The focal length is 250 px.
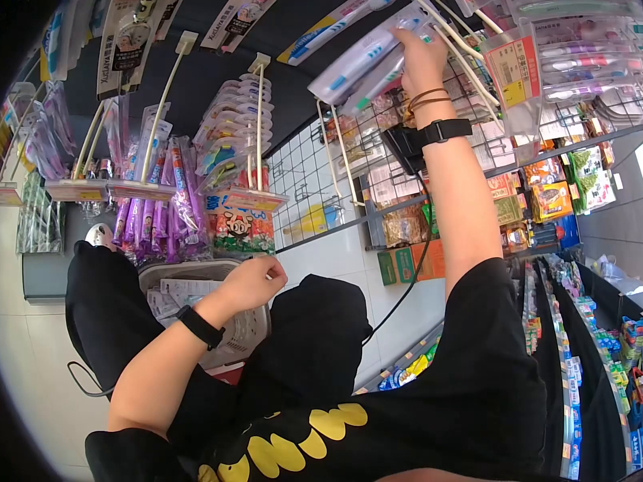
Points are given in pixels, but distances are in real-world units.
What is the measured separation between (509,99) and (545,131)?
0.260m

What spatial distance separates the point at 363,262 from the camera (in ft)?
5.055

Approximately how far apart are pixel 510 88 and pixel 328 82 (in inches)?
10.21

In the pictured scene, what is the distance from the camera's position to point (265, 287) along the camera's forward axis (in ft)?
1.022

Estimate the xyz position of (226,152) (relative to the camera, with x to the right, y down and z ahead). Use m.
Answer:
(-0.161, -0.145, 0.371)

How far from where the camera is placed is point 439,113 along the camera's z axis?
23.2 cm

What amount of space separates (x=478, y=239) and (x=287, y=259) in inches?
70.03

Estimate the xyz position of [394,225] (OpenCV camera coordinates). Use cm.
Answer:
(45.9, -10.0, 150.9)

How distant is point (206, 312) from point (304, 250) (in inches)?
60.93

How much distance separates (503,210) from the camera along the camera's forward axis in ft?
3.393

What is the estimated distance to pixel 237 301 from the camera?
27.0 cm

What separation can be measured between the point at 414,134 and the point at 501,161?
7.61 inches

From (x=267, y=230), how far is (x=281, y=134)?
11.85 inches

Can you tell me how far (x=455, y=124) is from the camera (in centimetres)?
22.8

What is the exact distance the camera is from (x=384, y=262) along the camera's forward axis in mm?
1549

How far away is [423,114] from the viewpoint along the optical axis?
9.85 inches

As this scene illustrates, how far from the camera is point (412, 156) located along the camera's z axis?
0.933 ft

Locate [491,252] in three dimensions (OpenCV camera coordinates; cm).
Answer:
(18.6, 1.3, 22.5)
